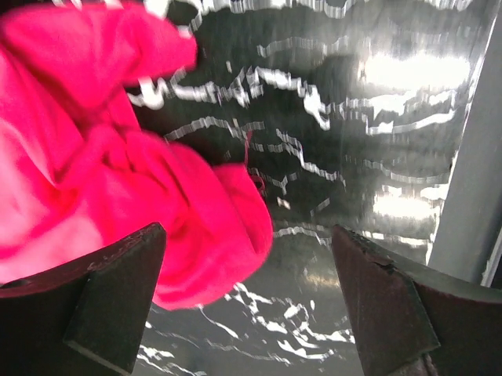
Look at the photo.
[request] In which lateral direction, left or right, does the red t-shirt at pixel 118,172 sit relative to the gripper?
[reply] Aligning the TCP with the red t-shirt at pixel 118,172 requires a shift to the left.
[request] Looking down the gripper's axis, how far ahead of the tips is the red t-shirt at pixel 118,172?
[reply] The gripper's remaining advance to be level with the red t-shirt at pixel 118,172 is 4.1 cm.
